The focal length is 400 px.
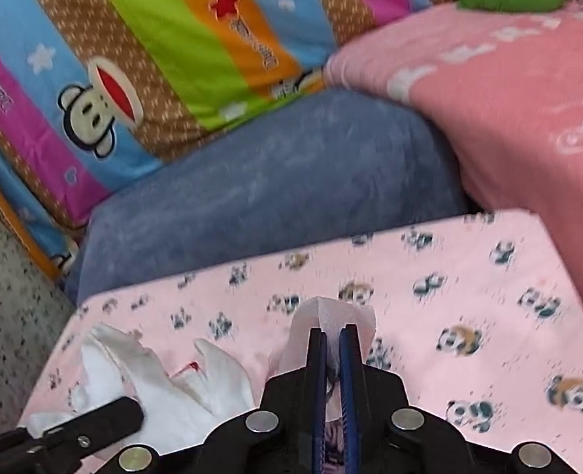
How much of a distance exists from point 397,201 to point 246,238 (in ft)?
0.88

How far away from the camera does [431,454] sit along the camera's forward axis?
0.218 feet

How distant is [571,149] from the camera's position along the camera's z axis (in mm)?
353

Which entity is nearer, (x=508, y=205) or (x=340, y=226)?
(x=508, y=205)

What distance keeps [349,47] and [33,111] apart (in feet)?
2.49

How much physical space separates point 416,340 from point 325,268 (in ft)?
0.46

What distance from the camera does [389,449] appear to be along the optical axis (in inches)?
2.85

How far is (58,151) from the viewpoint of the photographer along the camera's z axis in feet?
2.62

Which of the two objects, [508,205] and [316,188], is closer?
[508,205]

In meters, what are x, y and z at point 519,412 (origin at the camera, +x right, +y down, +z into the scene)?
(0.154, 0.121, 0.227)

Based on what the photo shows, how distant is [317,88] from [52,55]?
25.70 inches

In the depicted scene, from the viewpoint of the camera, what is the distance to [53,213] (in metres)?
0.87

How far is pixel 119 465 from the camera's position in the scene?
65mm

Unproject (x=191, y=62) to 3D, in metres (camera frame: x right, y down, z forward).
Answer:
(-0.227, -0.383, 0.820)

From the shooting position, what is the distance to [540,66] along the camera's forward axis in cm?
52.4

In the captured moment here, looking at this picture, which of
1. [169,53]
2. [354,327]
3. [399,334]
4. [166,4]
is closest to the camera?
[354,327]

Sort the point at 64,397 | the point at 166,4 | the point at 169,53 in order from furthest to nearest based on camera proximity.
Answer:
1. the point at 169,53
2. the point at 166,4
3. the point at 64,397

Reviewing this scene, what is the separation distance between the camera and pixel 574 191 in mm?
352

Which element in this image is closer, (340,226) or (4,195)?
(340,226)

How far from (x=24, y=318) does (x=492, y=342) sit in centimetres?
88.2

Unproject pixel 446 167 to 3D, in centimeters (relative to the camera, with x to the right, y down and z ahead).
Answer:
(27.7, -12.7, 68.6)

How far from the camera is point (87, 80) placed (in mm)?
760
